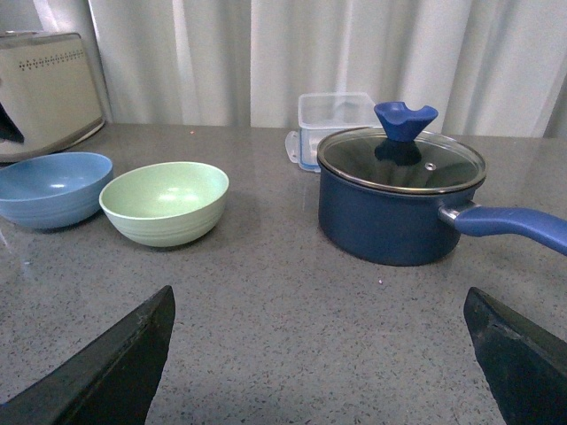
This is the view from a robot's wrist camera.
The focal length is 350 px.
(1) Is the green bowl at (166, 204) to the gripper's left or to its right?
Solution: left
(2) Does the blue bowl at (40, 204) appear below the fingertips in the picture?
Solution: no
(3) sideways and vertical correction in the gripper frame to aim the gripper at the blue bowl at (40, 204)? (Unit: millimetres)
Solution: left 266 millimetres / down 103 millimetres
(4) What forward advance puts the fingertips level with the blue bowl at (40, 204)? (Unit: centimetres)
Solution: 24.9 centimetres
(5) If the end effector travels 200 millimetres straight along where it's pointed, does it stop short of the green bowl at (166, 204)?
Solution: yes
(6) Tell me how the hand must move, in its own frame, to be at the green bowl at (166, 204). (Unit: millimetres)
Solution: left 156 millimetres / down 138 millimetres / forward 314 millimetres
